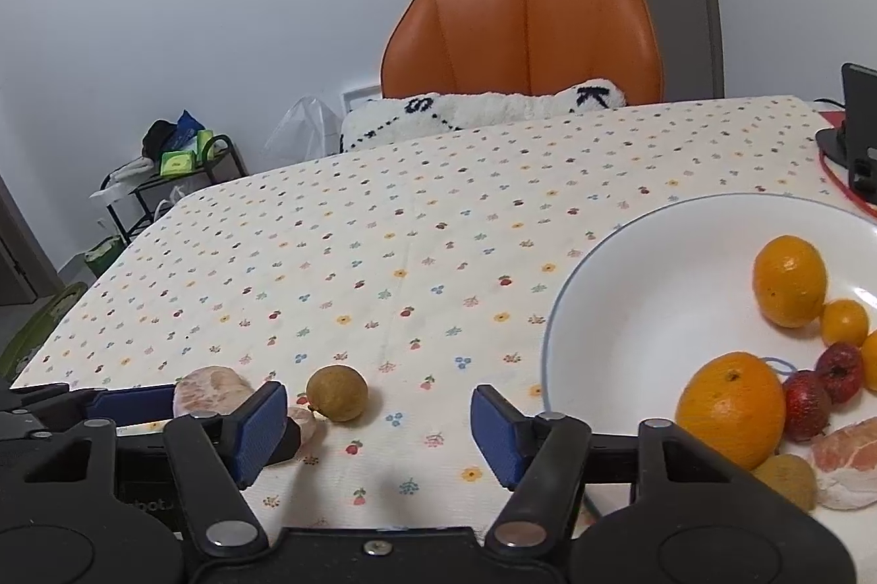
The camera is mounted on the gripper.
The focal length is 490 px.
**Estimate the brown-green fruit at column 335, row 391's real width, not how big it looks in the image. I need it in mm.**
The brown-green fruit at column 335, row 391: about 28 mm.

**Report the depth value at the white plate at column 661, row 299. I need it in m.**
Close to 0.193 m.

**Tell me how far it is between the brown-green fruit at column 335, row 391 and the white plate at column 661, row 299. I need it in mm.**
Around 150 mm.

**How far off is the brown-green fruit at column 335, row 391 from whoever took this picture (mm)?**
Roughly 207 mm.

